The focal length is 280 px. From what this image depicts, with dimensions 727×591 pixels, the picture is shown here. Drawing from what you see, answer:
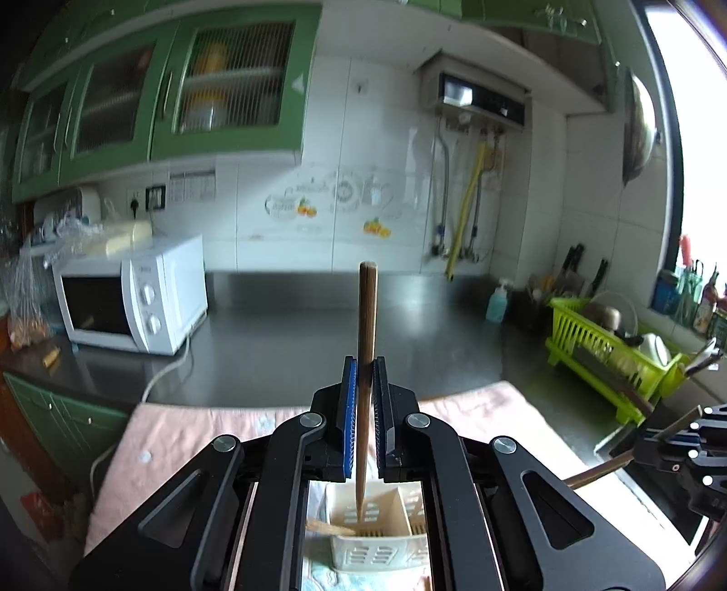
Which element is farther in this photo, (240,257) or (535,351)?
(240,257)

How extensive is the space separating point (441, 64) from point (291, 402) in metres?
0.994

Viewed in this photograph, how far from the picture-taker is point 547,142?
2.632 ft

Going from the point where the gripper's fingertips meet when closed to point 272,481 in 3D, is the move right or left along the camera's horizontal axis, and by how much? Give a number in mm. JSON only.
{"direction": "left", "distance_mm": 23}

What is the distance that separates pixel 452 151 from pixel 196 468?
108.2cm

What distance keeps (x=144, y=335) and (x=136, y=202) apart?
52.9cm

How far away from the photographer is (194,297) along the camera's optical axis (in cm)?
70.9

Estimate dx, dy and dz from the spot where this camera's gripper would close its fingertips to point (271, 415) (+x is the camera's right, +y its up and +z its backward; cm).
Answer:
(-16.9, -18.1, -31.4)

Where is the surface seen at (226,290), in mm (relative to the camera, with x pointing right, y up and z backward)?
(-482, 13, -885)

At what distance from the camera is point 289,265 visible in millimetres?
928

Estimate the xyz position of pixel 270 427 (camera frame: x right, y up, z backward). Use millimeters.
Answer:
(-165, -227, -421)

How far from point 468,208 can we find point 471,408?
74.7 cm

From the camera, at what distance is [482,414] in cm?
48.4

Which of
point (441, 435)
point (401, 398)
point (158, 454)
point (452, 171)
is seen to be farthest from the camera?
point (452, 171)

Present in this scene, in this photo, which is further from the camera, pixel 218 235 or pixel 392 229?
pixel 392 229

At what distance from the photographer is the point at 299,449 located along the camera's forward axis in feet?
0.220

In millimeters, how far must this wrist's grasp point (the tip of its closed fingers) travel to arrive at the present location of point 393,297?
914

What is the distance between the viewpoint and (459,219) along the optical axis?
994 mm

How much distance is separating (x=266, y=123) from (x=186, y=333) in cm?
57.2

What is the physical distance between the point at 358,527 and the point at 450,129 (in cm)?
111.4

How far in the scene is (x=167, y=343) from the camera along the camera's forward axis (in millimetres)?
546

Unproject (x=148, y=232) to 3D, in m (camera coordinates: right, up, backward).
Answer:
(-0.707, 0.197, -0.692)

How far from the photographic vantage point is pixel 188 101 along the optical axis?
47.0 centimetres

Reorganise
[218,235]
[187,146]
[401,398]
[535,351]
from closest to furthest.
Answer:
[401,398] → [187,146] → [535,351] → [218,235]

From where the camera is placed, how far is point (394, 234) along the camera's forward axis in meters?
0.978

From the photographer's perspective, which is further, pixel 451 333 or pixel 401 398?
pixel 451 333

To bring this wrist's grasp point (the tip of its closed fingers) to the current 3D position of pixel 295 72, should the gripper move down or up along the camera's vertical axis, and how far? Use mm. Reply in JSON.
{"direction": "up", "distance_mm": 514}
